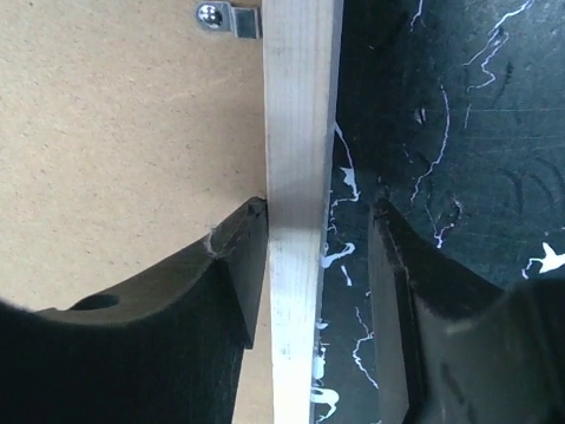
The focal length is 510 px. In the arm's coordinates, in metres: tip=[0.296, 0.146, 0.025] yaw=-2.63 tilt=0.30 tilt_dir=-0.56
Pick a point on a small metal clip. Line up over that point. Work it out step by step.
Small metal clip: at (221, 18)
Going straight down, the gripper lands at: (314, 208)
Error right in the picture ≈ -0.022 m
Error up in the picture ≈ 0.055 m
Picture right, in the arm's axes = (cos(yaw), sin(yaw)) = (cos(-2.63), sin(-2.63)) = (-0.872, -0.490)
Picture up, in the arm's axes = (-sin(yaw), cos(yaw)) = (0.490, -0.872)
Move = error right × picture right + error up × picture up = -0.022 × (-0.872, -0.490) + 0.055 × (0.490, -0.872) = (0.046, -0.037) m
Goal = tip + move = (0.296, 0.146) + (0.046, -0.037) = (0.342, 0.109) m
Length of the move = √(0.046² + (-0.037)²) = 0.059 m
Lined up to begin with (within 0.02 m)? 0.059 ≥ 0.02, so no
